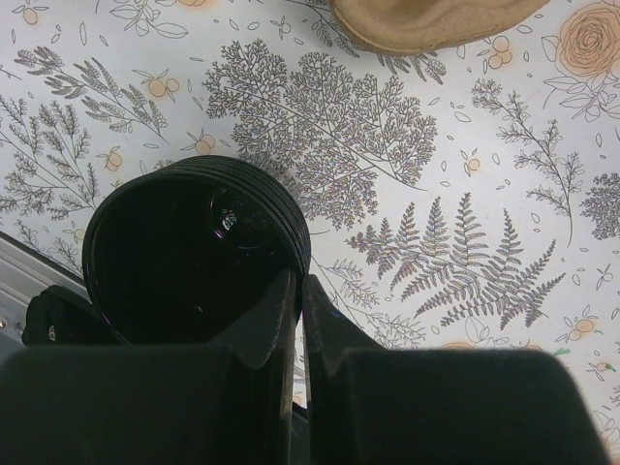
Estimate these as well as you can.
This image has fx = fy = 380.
the lidless black cup at 189,257 / the surface at 414,157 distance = 16 cm
camera range to the lidless black cup at 189,257 = 21 cm
spatial distance the surface at 311,139 to the surface at 542,252 = 18 cm
estimated 3D distance, the surface at 325,304 to the surface at 538,210 = 22 cm
